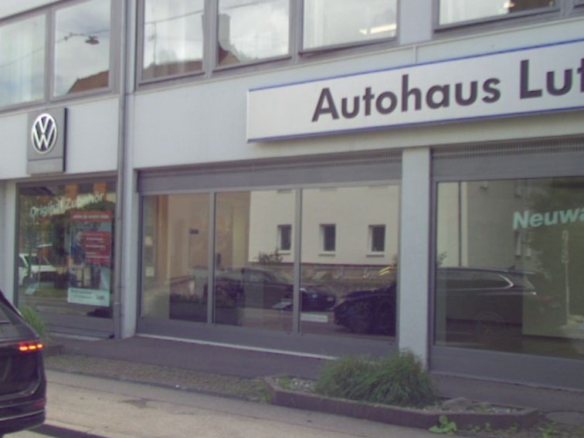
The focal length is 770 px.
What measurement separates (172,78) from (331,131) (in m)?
3.20

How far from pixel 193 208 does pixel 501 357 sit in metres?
10.5

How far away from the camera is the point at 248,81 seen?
37.8 feet

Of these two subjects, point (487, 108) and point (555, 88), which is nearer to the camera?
point (555, 88)

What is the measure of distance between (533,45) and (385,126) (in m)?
2.05

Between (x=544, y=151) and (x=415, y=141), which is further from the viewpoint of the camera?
(x=415, y=141)

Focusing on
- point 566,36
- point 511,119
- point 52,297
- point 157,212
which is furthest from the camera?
point 157,212

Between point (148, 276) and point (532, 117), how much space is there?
6.88m

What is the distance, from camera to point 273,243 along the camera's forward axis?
16.6 metres

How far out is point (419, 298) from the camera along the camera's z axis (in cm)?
1025

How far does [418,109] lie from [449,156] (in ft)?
2.34

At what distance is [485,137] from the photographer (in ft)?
32.4

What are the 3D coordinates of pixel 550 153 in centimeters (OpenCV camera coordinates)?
(294, -73, 945)

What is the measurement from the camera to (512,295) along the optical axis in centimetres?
1816

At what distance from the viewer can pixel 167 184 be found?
13.8m

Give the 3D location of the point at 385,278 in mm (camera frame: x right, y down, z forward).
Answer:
(3298, 2101, 28496)

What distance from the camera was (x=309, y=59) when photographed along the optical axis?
11.1 m

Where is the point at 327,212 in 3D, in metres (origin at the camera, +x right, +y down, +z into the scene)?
(0.81, -0.14, 18.57)

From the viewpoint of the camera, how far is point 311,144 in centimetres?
1127

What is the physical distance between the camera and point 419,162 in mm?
10263

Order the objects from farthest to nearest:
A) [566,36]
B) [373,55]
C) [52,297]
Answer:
[373,55], [566,36], [52,297]

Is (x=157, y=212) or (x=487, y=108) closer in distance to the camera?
(x=487, y=108)

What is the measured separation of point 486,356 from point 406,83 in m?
3.45
